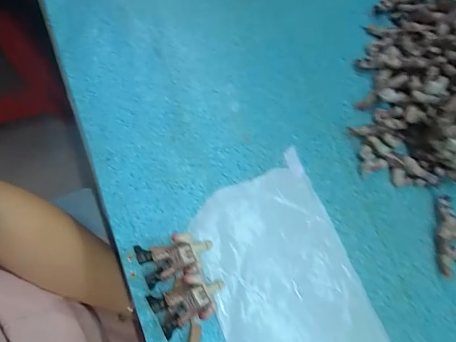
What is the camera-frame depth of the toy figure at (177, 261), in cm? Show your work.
Opposite edges: (147, 274), (208, 249)
Real size across the line of sight ≈ 5.3 cm
Apparent size = sqrt((208 - 147)^2 + (274 - 249)^2) = 66 px
Focal length ≈ 360 px
Distance from the camera = focal length * real size / apparent size = 360 * 5.3 / 66 = 28.9 cm
